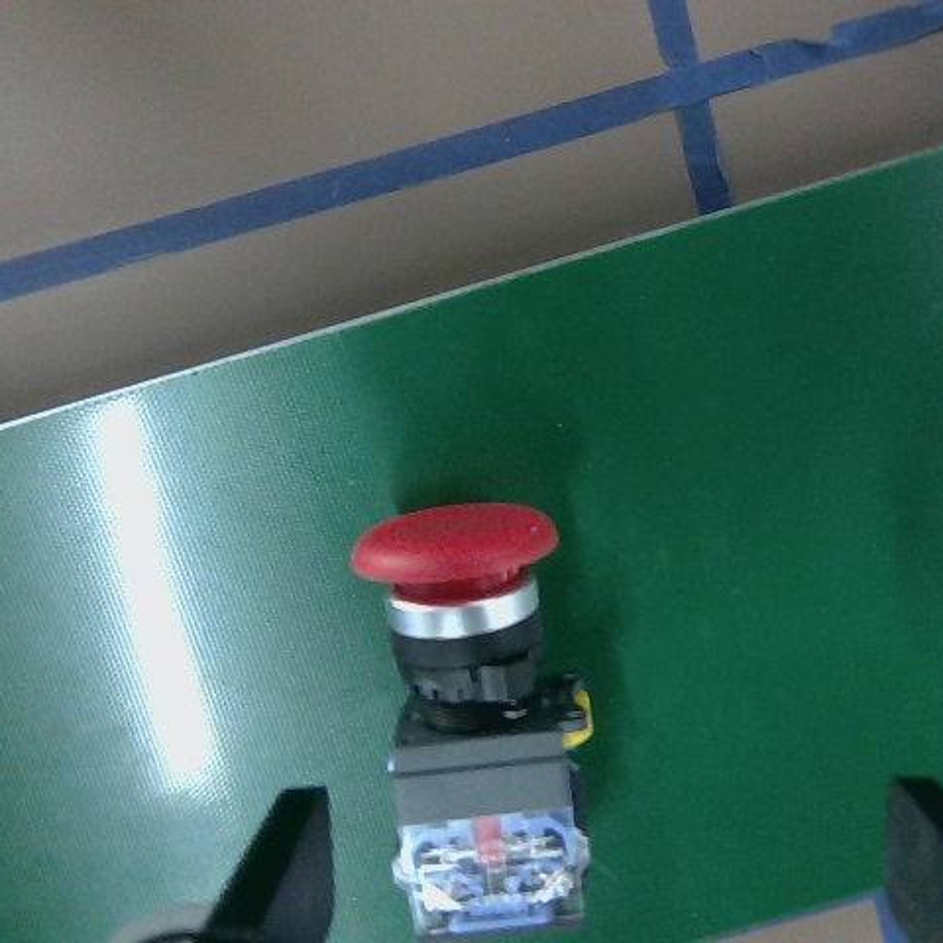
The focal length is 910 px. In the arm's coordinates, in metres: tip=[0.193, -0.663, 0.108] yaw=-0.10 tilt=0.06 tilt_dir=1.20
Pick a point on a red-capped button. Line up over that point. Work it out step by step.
Red-capped button: pixel (444, 554)
Spot straight below the gripper: (588, 735)
Gap right in the picture ≈ -0.026 m
Gap up in the picture ≈ 0.043 m
Picture right, in the arm's axes = (cos(yaw), sin(yaw)) = (cos(-0.10), sin(-0.10)) = (0.995, -0.100)
Picture up, in the arm's axes = (-sin(yaw), cos(yaw)) = (0.100, 0.995)
Move = gap right * picture right + gap up * picture up = -0.026 * (0.995, -0.100) + 0.043 * (0.100, 0.995) = (-0.022, 0.045) m
Target = tip + move = (0.193, -0.663) + (-0.022, 0.045) = (0.171, -0.618) m
Length of the move = sqrt((-0.022)^2 + 0.045^2) = 0.050 m
Lined up to begin with (within 0.02 m)? 0.050 >= 0.02, so no
